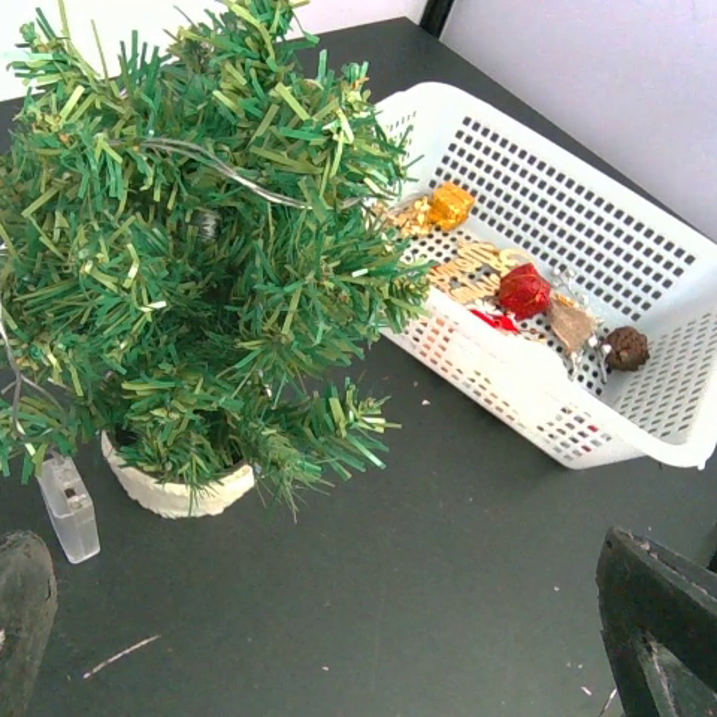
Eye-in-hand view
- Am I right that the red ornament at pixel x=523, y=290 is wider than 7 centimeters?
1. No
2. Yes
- 1.
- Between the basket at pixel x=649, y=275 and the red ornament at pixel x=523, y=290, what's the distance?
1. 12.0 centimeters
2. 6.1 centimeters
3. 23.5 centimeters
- 1.
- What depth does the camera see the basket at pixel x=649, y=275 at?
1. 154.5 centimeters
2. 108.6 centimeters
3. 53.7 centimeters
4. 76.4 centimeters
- 3.
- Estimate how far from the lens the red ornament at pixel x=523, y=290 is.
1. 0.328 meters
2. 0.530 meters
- 2.
